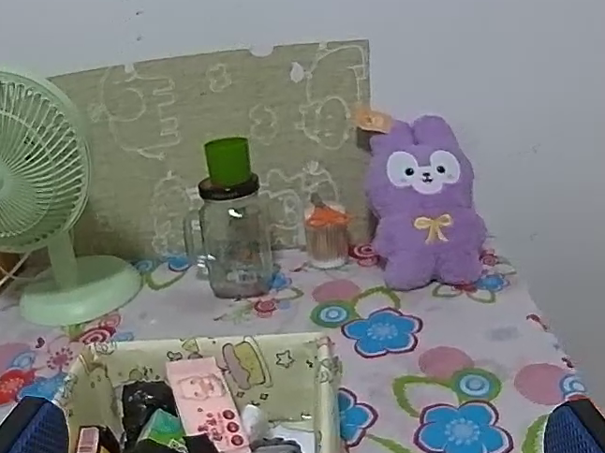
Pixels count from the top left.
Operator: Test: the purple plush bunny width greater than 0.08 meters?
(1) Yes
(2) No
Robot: (1)
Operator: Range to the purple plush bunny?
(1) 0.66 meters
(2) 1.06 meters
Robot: (1)
